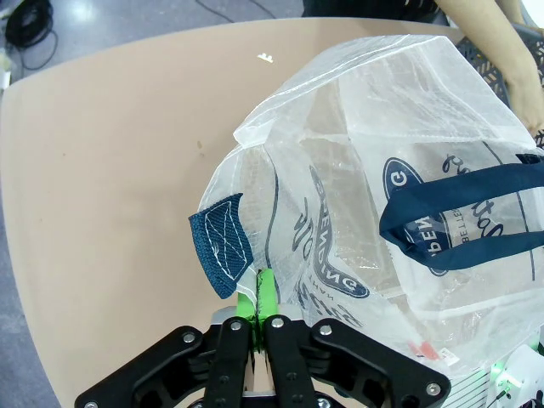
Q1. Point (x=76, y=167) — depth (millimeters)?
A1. Roughly 347 millimeters from the viewpoint.

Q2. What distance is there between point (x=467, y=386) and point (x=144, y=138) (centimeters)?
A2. 65.5 centimeters

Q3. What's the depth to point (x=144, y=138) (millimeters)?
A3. Around 360 millimeters.

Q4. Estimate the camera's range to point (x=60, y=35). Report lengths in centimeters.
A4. Roughly 117.2 centimeters from the viewpoint.

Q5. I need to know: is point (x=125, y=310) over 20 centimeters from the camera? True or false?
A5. True

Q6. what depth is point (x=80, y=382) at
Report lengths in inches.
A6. I'd estimate 13.4 inches.

